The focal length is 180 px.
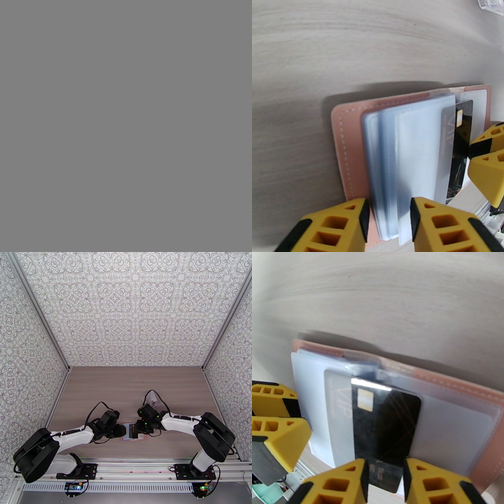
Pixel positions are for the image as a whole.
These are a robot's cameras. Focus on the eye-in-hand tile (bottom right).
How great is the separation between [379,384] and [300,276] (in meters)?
0.107

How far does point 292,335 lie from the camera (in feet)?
0.436

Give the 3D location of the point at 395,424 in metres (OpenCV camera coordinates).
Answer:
(0.008, 0.022, 0.082)

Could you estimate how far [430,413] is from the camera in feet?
0.238

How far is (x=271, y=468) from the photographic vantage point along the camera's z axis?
0.296ft

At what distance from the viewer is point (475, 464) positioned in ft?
0.222

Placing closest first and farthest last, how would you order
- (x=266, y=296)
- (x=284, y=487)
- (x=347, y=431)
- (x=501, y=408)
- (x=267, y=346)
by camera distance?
(x=501, y=408) < (x=347, y=431) < (x=266, y=296) < (x=267, y=346) < (x=284, y=487)

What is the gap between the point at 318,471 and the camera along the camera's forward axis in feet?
0.680

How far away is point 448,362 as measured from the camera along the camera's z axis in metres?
0.069

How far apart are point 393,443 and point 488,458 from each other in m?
0.050

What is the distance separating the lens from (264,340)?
182 mm

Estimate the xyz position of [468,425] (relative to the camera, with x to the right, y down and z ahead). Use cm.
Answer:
(3.8, 2.0, 6.5)

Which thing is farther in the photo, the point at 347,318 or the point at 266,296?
the point at 266,296

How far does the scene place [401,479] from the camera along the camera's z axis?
0.094 m

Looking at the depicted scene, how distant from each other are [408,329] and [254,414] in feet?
0.486

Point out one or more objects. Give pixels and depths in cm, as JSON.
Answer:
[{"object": "black credit card", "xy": [390, 418], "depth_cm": 8.2}]

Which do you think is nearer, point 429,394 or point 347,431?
point 429,394

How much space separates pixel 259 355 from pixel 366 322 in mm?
209
